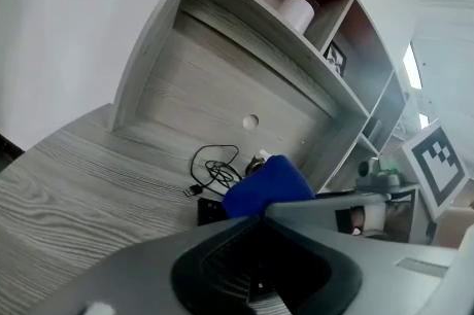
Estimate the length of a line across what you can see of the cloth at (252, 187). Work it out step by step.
Actual span ≈ 8.5 cm
Opposite edges: (224, 196), (300, 173)
Span in the image = √((300 − 224)² + (196 − 173)²) = 79 px
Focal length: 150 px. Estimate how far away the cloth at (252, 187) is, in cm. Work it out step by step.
Depth = focal length × actual span ÷ span in the image = 150 × 8.5 ÷ 79 = 16.1 cm
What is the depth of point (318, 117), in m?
0.560
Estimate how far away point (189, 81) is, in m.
0.361
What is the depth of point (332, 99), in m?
0.522
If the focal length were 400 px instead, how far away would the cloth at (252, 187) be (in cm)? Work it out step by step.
Depth = focal length × actual span ÷ span in the image = 400 × 8.5 ÷ 79 = 43.0 cm
